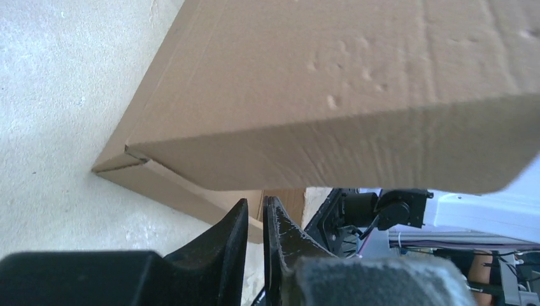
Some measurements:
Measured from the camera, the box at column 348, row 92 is one hundred three millimetres away.
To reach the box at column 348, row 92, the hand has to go right.
